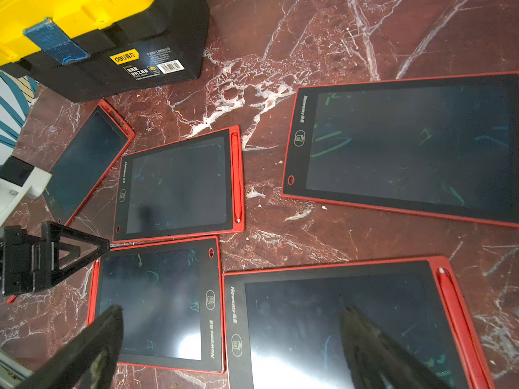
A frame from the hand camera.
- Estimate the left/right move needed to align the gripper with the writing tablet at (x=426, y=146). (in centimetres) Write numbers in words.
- twenty centimetres to the right
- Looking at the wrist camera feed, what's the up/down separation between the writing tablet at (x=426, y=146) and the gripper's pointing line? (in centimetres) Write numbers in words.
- three centimetres up
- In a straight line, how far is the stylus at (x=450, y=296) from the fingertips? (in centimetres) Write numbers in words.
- twenty-two centimetres
